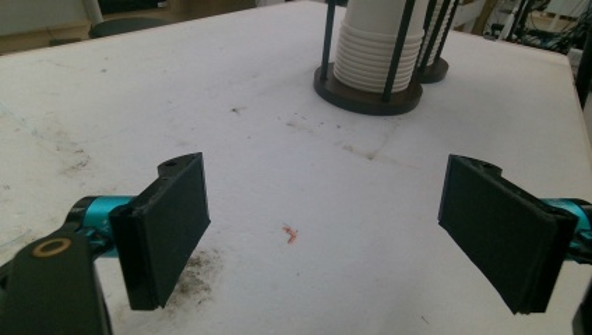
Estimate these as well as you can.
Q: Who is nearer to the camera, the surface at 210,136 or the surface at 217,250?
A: surface at 217,250
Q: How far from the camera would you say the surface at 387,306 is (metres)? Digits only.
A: 0.13
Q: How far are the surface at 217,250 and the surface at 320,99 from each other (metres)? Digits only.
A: 0.19
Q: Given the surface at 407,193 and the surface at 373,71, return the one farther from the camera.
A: surface at 373,71
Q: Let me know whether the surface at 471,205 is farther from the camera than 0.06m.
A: yes
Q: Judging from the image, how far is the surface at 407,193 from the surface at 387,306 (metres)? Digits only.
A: 0.08
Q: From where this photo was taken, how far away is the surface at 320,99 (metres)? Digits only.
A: 0.29
